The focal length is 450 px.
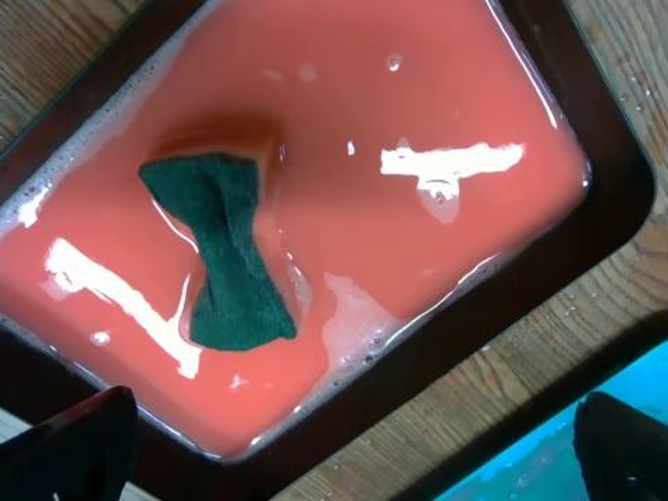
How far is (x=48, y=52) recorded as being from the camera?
0.180m

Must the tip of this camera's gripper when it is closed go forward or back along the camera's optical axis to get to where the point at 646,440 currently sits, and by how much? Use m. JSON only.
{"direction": "back", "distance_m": 0.024}

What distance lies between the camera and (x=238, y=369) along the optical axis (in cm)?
24.1

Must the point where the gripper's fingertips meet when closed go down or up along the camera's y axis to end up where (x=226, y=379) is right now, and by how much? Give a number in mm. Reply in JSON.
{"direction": "down", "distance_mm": 35}

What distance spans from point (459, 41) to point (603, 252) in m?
0.109

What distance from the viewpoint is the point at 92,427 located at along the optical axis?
0.082 meters

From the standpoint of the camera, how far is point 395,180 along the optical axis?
20.5cm

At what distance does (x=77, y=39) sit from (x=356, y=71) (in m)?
0.109

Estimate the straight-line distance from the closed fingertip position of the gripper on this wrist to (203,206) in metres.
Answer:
0.111

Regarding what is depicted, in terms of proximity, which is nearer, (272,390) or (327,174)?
(327,174)

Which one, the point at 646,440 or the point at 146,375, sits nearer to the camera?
the point at 646,440

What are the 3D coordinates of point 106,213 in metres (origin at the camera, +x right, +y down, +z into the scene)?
(-0.099, -0.016, 0.202)

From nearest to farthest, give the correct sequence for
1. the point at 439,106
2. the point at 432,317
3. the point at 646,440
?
the point at 646,440 < the point at 439,106 < the point at 432,317

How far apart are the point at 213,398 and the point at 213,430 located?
2.3cm

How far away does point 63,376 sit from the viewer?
0.226m

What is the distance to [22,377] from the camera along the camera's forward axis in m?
0.210

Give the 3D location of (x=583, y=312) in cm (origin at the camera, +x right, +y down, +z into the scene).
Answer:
(14.4, 3.6, 25.1)

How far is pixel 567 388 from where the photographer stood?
0.275m

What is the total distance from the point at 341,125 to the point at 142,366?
0.515 ft

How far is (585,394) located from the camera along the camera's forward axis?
0.266 meters

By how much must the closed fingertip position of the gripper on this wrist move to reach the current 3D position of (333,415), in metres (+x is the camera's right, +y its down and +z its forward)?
(-0.004, 0.054, 0.146)

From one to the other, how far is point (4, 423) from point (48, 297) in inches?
3.63

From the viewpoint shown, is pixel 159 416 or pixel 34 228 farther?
pixel 159 416

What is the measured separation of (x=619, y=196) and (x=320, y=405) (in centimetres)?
18.4

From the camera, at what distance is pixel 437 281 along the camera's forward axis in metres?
0.228

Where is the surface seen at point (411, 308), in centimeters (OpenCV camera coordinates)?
(4.0, 3.0, 23.3)

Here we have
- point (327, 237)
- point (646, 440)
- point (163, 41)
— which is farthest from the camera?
point (327, 237)
